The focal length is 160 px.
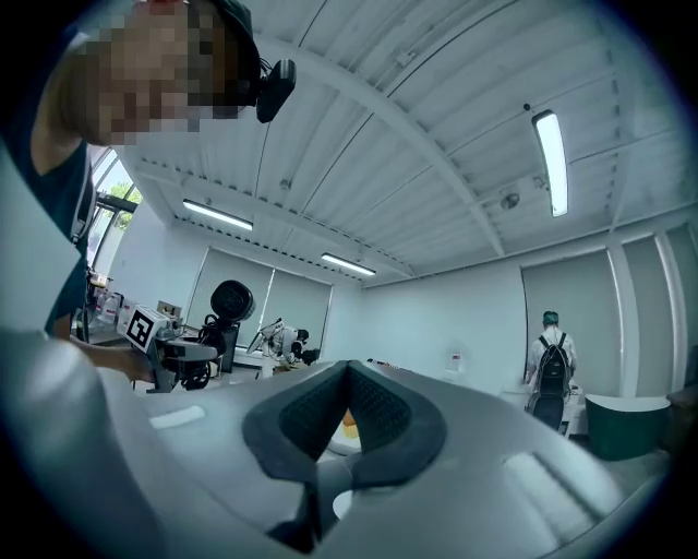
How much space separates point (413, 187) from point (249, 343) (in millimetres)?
4525

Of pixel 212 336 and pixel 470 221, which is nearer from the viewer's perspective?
pixel 212 336

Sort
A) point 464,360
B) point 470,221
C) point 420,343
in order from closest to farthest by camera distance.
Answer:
point 470,221, point 464,360, point 420,343

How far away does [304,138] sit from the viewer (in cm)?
122.8

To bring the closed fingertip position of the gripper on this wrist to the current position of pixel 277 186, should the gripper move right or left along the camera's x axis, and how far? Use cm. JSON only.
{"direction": "left", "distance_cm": 90.3}

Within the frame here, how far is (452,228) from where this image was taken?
84.00 inches

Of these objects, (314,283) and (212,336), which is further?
(314,283)

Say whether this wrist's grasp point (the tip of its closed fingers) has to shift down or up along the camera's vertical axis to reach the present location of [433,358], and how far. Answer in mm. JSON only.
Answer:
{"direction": "down", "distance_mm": 1488}

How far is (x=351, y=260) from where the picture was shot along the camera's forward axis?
3.86 meters

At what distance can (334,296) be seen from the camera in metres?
4.76

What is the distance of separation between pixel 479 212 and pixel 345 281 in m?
3.94

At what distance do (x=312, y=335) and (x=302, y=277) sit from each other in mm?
1642

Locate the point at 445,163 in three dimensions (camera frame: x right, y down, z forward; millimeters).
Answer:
(794, -947, 1083)

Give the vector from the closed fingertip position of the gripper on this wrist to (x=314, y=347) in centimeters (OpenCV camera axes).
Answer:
(-96.1, 190.4, 428.3)

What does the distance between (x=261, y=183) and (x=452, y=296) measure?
3.65 meters

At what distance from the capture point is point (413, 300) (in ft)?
11.81

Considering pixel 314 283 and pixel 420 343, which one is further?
pixel 314 283

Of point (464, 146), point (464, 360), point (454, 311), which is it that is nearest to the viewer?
point (464, 146)

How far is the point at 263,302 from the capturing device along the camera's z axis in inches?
153.15

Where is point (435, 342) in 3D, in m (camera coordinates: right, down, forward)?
(1.674, 1.240, 2.863)

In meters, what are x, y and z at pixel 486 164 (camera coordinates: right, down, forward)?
(1.311, -1.083, 1.105)

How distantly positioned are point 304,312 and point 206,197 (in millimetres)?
3466

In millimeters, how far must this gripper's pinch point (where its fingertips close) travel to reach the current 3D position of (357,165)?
1817

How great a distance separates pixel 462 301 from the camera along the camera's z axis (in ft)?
8.74

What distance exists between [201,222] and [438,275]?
5.39 meters

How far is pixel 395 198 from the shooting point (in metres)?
1.83

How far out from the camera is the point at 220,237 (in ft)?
11.12
